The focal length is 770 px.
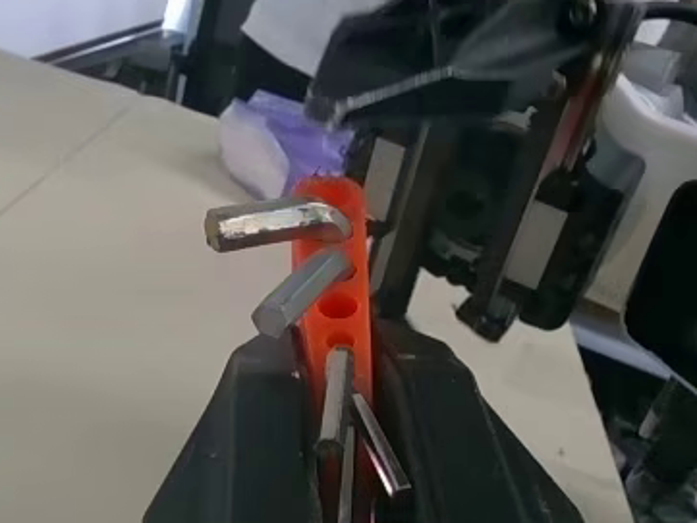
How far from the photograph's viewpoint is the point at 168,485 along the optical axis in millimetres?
68

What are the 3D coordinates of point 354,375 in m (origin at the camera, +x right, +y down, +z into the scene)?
(0.001, 0.013, 0.084)

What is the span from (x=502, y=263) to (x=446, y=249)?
0.015 m

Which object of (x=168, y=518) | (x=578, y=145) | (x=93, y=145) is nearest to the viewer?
(x=168, y=518)

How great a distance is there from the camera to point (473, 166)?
0.179 meters

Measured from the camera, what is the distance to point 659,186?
0.179 meters

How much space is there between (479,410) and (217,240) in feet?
0.104

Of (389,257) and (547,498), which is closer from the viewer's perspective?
(547,498)

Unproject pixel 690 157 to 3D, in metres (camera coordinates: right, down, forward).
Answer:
(0.074, -0.023, 0.177)

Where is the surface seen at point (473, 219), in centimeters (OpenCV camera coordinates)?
(2.9, -1.0, 18.3)

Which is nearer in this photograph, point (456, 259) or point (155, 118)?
point (456, 259)

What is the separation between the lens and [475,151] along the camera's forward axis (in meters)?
0.178

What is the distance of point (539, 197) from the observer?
0.168 metres

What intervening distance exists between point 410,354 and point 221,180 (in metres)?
0.553

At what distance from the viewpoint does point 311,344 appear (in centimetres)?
8.4

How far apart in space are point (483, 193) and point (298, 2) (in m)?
0.707

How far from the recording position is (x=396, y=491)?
0.226ft

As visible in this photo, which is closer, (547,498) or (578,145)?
(547,498)

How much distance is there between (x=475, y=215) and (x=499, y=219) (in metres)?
0.011

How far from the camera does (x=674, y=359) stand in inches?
6.83

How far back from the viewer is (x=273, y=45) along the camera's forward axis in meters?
0.844

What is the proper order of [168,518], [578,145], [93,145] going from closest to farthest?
[168,518] → [578,145] → [93,145]
